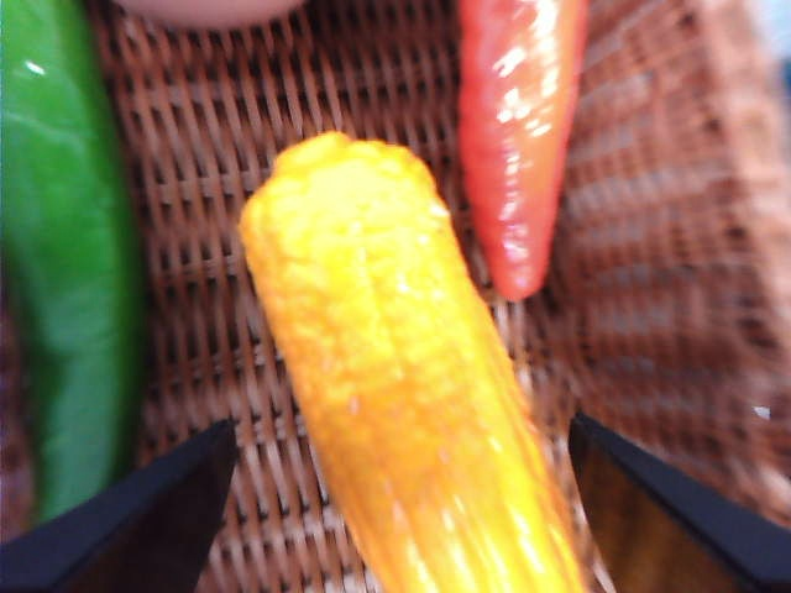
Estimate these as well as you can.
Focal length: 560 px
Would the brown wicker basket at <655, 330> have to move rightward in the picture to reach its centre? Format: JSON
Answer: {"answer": "no"}
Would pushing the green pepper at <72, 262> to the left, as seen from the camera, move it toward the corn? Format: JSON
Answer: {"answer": "no"}
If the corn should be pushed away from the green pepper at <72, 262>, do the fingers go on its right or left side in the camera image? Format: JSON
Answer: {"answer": "left"}
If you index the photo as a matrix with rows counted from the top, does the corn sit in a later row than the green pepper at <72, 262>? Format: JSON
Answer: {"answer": "yes"}
